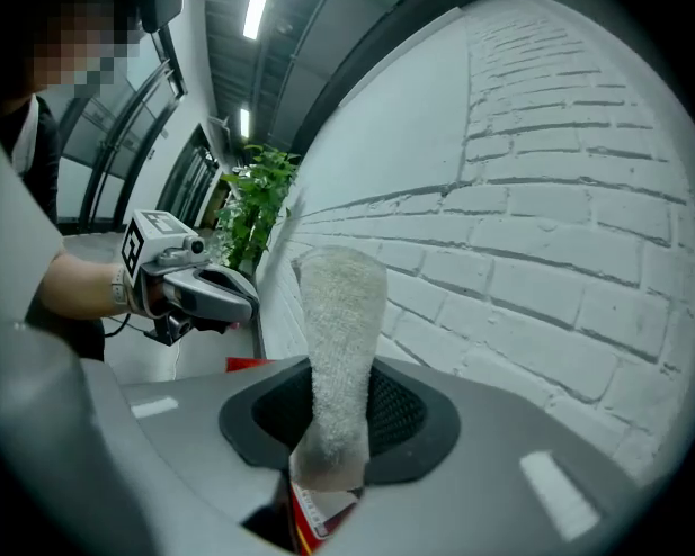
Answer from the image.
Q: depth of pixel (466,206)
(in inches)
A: 9.5 in.
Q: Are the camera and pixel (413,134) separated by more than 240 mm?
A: Yes
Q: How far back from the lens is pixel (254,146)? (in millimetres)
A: 1004 mm or so.
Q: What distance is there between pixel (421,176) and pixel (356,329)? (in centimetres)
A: I get 39.8 cm.
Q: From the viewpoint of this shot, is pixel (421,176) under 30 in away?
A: Yes
